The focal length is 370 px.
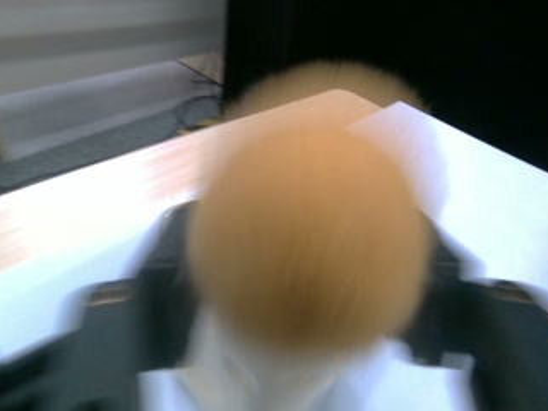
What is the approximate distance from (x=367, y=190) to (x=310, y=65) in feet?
4.433

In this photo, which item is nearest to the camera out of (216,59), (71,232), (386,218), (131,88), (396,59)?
(386,218)

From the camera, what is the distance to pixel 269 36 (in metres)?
1.338

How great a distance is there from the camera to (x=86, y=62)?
4.154ft

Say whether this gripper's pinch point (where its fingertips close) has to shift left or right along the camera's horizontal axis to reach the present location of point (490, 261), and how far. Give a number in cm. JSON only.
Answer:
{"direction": "right", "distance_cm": 18.1}

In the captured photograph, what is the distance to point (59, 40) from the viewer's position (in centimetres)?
115.4

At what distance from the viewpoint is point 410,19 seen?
1047 mm

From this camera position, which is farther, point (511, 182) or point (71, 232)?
point (511, 182)

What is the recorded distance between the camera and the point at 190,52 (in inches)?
63.57

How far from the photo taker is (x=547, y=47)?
88.9 cm

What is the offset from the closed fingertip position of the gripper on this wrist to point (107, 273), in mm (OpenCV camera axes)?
(-114, 38, 124)

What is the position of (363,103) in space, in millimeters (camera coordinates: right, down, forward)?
(135, -154, 569)

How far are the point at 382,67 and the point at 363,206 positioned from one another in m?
1.199

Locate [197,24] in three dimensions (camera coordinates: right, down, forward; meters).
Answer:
(-0.328, -0.773, 1.562)

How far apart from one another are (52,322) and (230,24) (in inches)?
46.73

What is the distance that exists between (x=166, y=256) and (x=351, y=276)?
1.47 inches

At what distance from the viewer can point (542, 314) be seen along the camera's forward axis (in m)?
0.067

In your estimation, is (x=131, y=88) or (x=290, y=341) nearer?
(x=290, y=341)

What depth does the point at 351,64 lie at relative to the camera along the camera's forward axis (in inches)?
47.77

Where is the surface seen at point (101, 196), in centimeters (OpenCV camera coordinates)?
(-15.0, -0.8, 31.3)

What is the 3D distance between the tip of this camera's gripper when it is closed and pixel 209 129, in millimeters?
347

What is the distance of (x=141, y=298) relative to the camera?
68 mm

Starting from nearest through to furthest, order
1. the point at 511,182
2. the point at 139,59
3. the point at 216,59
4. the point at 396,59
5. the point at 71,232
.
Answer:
the point at 71,232
the point at 511,182
the point at 396,59
the point at 139,59
the point at 216,59

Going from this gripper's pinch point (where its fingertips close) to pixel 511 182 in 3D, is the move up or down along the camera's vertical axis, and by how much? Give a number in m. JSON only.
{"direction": "up", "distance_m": 0.033}

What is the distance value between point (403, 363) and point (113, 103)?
159.6cm

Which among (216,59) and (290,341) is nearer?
(290,341)

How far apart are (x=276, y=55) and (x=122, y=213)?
1232 mm
